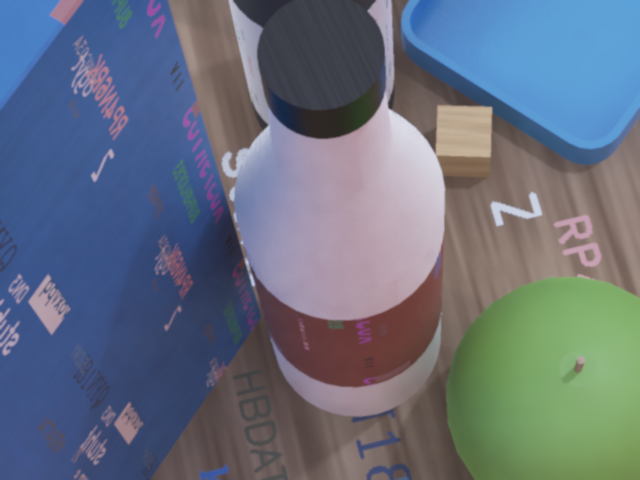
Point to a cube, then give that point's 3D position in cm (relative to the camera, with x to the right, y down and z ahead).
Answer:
(464,140), at (5.2, -3.6, 62.6)

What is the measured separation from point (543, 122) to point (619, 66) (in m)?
0.043

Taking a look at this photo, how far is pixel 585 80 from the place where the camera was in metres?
0.649

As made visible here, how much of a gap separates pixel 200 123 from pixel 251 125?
193 millimetres

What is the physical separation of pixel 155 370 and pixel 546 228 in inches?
6.57

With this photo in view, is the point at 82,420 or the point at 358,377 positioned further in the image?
the point at 358,377

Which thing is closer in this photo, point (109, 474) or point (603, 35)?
point (109, 474)

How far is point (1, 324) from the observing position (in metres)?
0.412

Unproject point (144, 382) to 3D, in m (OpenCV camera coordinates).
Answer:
(-0.055, 0.044, 0.541)

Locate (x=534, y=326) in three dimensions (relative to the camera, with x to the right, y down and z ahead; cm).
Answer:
(6.8, 2.7, 54.8)

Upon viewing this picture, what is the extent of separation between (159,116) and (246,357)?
0.205 m

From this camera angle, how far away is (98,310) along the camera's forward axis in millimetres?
468

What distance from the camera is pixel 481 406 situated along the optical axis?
548mm

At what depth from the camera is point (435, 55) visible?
643 mm

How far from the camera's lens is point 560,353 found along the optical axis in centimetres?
54.1

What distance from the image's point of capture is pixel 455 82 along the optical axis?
25.53 inches

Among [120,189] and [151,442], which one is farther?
[151,442]

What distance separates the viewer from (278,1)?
53.4cm
